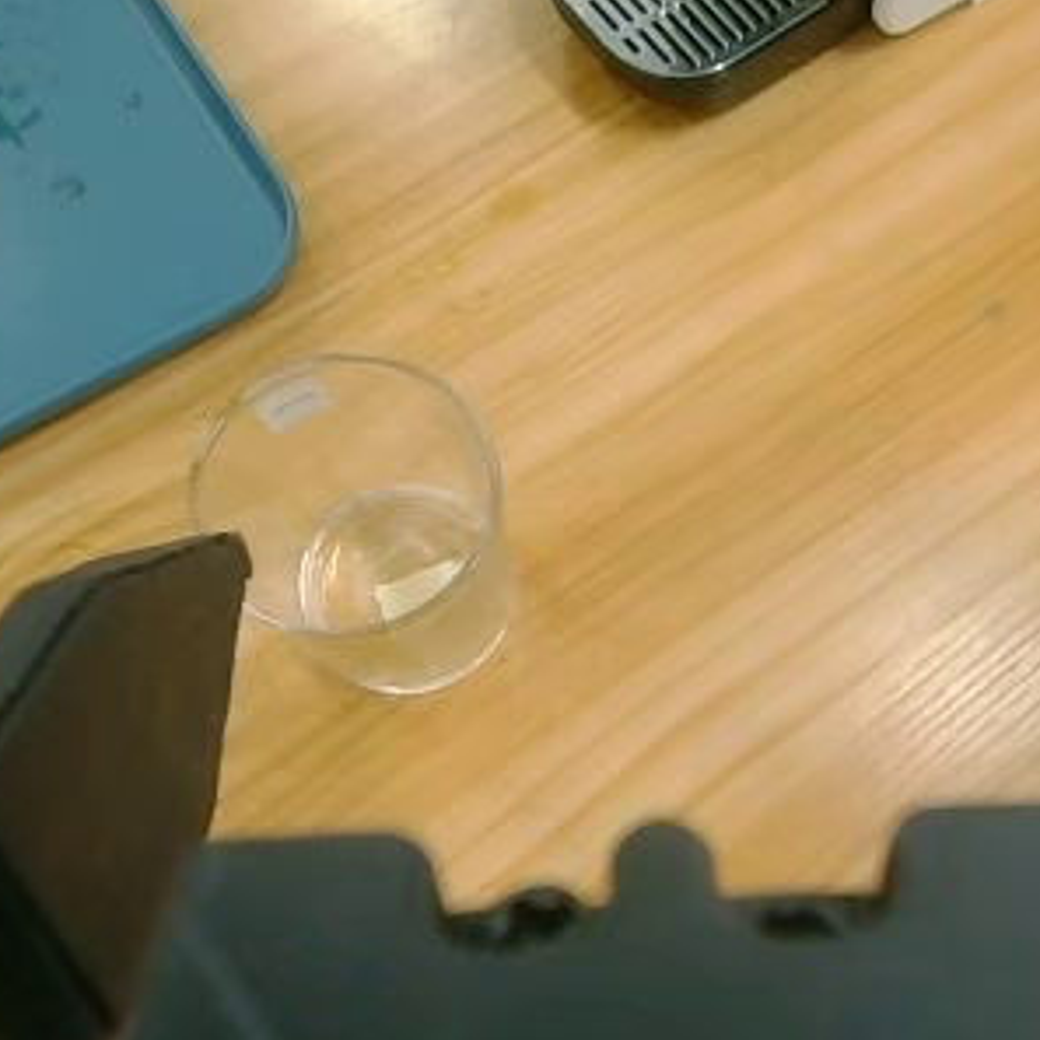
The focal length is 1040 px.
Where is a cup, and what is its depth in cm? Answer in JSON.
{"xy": [351, 467], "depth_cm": 33.2}
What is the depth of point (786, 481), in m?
0.34
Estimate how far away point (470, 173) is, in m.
0.36
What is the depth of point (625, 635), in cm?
32.1
